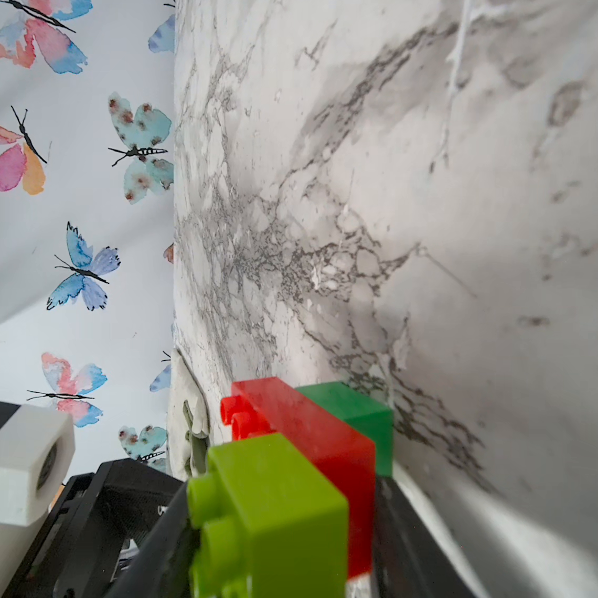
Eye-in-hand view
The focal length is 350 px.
Measured from the fingertips, the lime green brick at (268,512) is 36 mm away.
